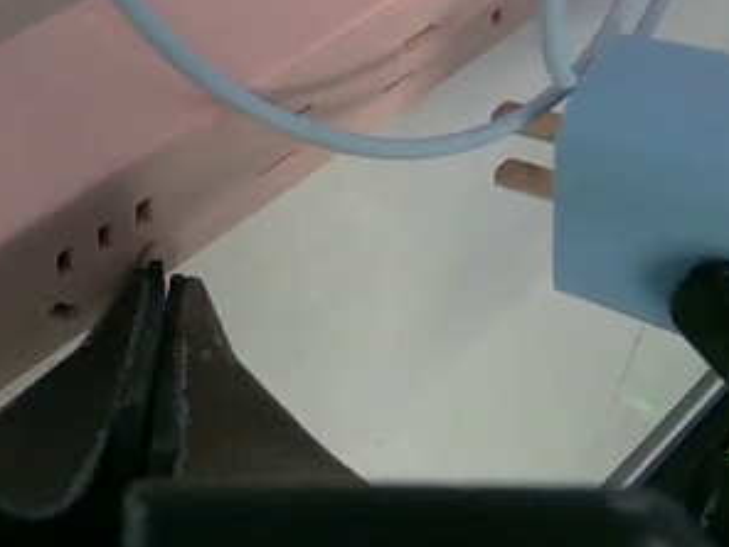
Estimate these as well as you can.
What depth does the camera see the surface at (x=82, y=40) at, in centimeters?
About 12.3 cm.
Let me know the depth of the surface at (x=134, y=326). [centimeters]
The surface at (x=134, y=326) sits about 11.5 cm away.
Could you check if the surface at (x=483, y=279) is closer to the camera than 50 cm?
Yes.
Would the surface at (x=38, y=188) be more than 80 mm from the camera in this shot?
Yes.
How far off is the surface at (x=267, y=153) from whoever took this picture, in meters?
Approximately 0.144 m.
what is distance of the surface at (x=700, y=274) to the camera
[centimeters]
14.0 cm, roughly.
